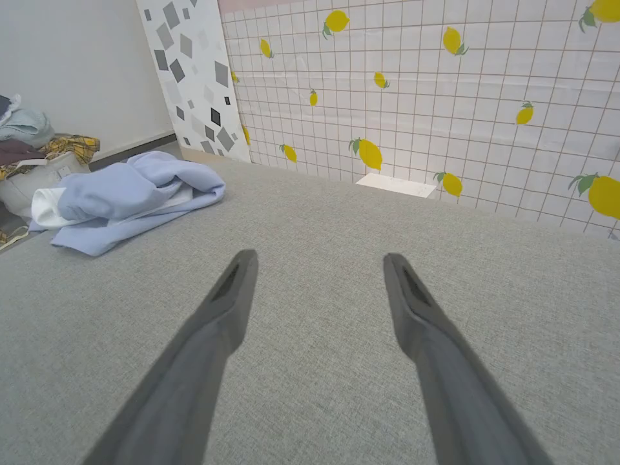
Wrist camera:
From the viewpoint of this photo, the spot at pixel (x=268, y=303) is 27 cm away.
Looking at the spot at pixel (x=84, y=109) and the spot at pixel (x=168, y=298), what sits nearer the lens is the spot at pixel (x=168, y=298).
The image puts the spot at pixel (x=529, y=141) at a depth of 72 cm.
From where the picture was taken, the spot at pixel (x=613, y=150) is about 63 cm away.
Looking through the camera, the spot at pixel (x=342, y=125) is about 101 cm away.
The spot at pixel (x=383, y=389) lies at roughly 20 cm from the camera.
